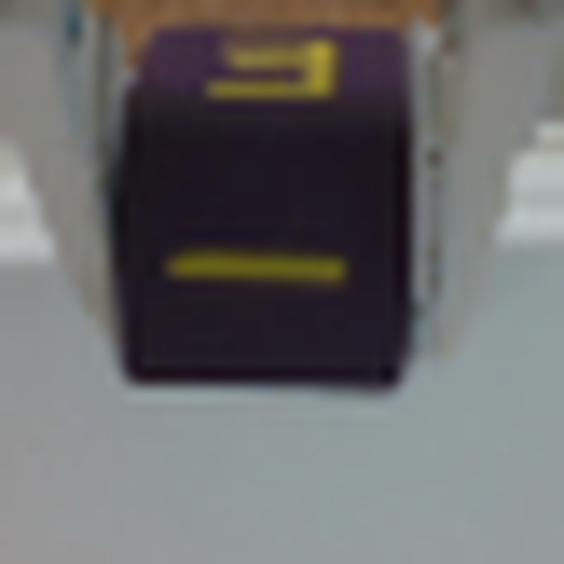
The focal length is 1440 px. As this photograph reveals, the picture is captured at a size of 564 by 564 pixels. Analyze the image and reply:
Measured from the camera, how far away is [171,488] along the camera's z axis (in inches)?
11.42

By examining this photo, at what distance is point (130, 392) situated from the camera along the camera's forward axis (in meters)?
0.274

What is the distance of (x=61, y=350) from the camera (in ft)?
0.875

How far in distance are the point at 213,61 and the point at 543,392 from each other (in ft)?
0.407

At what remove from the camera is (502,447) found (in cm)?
29.0

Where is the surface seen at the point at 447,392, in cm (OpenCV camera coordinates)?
(3.2, 2.1, 28.1)

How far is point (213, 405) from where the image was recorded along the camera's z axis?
278 mm

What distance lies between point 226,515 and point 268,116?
13.9 cm

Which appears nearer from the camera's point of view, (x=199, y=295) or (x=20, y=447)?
(x=199, y=295)

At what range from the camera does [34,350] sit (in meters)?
0.266

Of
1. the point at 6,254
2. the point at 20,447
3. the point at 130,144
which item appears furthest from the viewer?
the point at 20,447

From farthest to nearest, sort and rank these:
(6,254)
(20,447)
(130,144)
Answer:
1. (20,447)
2. (6,254)
3. (130,144)

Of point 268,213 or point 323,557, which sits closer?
point 268,213

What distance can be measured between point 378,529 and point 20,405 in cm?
8.0

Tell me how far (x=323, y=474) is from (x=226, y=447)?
0.069ft

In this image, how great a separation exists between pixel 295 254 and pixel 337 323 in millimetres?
11

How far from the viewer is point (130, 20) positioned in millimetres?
289

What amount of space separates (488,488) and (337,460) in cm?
3.3

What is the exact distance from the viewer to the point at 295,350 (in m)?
0.187

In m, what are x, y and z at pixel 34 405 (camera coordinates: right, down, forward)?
(-0.047, 0.023, 0.274)

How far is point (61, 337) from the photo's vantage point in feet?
0.868

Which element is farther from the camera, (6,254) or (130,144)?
(6,254)

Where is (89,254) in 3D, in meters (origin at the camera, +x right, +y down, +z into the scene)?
(-0.023, -0.003, 0.174)
